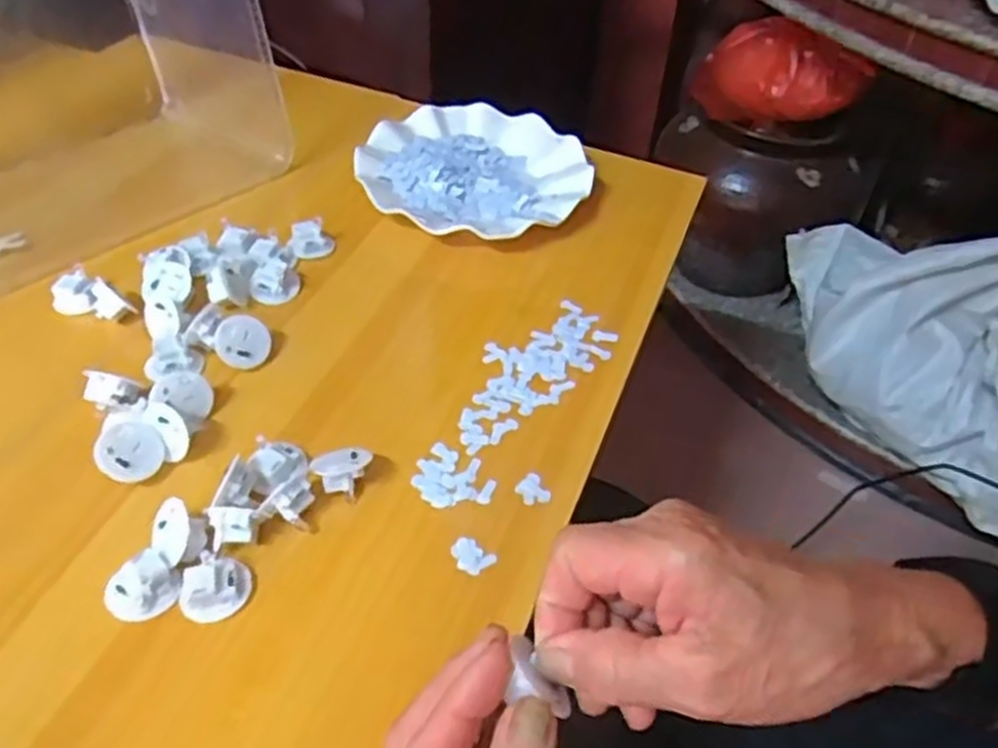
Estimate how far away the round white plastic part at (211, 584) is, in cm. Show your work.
Edges: (180, 588), (253, 588)
True size ~ 3.5 cm
Size in the image = 253 - 180 = 73 px
Focal length ~ 820 px
Distance = focal length * true size / size in the image = 820 * 3.5 / 73 = 39.3 cm
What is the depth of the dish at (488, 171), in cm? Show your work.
Edges: (353, 169), (594, 169)
True size ~ 19.4 cm
Size in the image = 594 - 353 = 241 px
Distance = focal length * true size / size in the image = 820 * 19.4 / 241 = 66.0 cm
